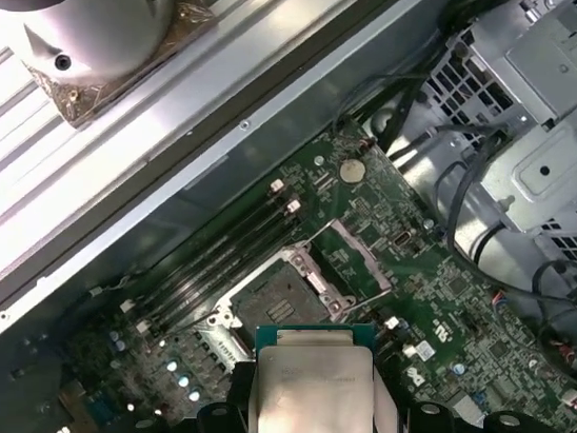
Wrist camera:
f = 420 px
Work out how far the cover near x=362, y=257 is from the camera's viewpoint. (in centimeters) 33.1
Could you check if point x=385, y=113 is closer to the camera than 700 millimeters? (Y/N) Y
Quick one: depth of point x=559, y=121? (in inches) 10.0
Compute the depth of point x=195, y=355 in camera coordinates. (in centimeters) 32.2
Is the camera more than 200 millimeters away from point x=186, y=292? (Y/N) Y
